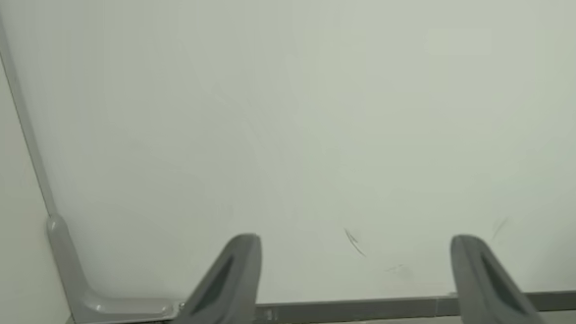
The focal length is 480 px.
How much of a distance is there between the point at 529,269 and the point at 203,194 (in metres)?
0.620

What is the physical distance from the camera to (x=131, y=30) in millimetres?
744

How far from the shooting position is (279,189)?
82.6cm

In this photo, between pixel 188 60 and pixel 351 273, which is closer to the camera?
pixel 188 60

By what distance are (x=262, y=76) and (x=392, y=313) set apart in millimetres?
513

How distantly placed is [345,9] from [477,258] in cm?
66.4

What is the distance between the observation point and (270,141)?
2.606 feet

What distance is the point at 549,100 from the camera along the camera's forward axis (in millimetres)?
730

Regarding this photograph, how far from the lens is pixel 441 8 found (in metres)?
0.691

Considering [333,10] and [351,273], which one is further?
[351,273]

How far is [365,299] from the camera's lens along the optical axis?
2.981 ft

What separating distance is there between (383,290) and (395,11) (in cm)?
51.0

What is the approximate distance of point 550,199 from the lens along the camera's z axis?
2.621ft

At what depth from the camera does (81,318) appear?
2.855ft

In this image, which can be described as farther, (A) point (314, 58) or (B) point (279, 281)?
(B) point (279, 281)

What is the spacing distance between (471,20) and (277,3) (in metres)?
0.288

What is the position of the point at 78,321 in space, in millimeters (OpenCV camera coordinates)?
(-358, 276, 872)

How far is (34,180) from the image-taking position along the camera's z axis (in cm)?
81.3

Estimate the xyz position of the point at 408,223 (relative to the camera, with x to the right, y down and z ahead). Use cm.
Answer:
(21.6, 11.1, 83.7)

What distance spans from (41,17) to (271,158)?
38.5 centimetres

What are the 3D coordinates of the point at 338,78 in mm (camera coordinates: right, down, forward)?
(78, -128, 746)
